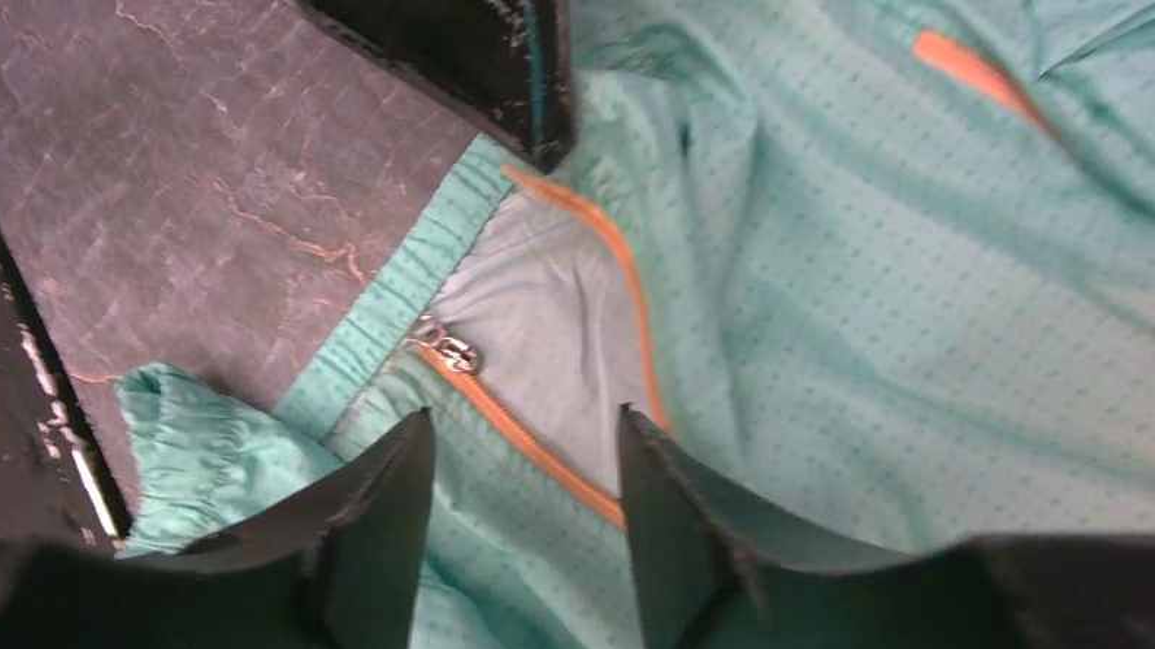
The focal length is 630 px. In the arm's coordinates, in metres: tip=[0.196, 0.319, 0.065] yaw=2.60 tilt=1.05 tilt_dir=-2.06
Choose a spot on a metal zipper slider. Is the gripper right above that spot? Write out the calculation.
Metal zipper slider: at (429, 335)
Where the gripper would land: (543, 431)
Gap right in the picture ≈ -0.037 m
Gap up in the picture ≈ 0.031 m
Picture right, in the arm's axes = (cos(yaw), sin(yaw)) = (cos(2.60), sin(2.60)) = (-0.857, 0.516)
Picture up, in the arm's axes = (-sin(yaw), cos(yaw)) = (-0.516, -0.857)
Move = gap right × picture right + gap up × picture up = -0.037 × (-0.857, 0.516) + 0.031 × (-0.516, -0.857) = (0.016, -0.046) m
Target = tip + move = (0.196, 0.319) + (0.016, -0.046) = (0.212, 0.273) m
Length of the move = √(0.016² + (-0.046)²) = 0.049 m
Lined up (within 0.02 m)? 0.049 ≥ 0.02, so no
